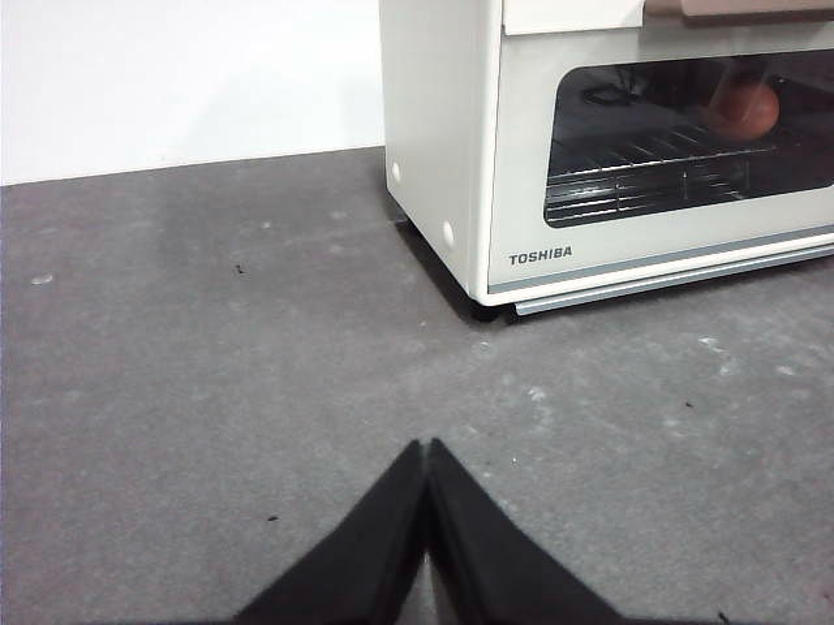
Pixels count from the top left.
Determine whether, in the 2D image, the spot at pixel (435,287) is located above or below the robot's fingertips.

Above

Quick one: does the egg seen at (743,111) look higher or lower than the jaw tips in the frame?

Higher

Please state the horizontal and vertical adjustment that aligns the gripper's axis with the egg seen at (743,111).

Right by 18.4 centimeters; up by 6.0 centimeters

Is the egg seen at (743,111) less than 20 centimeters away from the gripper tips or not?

No

